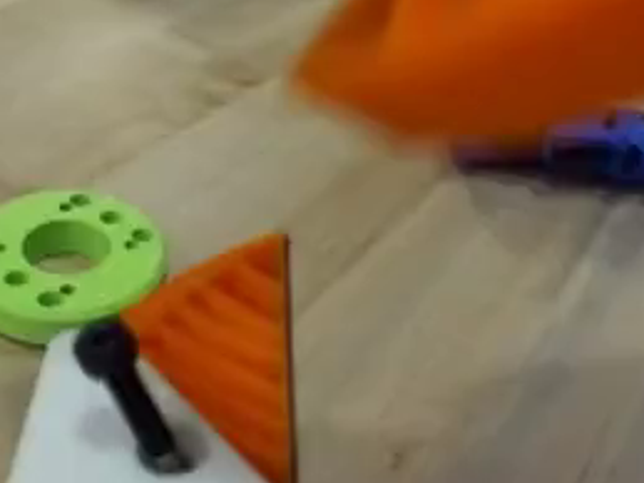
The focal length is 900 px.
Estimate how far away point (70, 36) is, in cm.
59.7
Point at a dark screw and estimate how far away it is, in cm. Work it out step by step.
Pixel: (108, 347)
Opposite edges: (93, 324), (168, 474)
Span in pixels = √((168 - 93)² + (474 - 324)²) = 168 px
True span ≈ 2.4 cm
Depth = focal length × true span / span in pixels = 900 × 2.4 / 168 = 12.9 cm
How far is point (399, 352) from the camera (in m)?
0.406
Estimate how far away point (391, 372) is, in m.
0.395
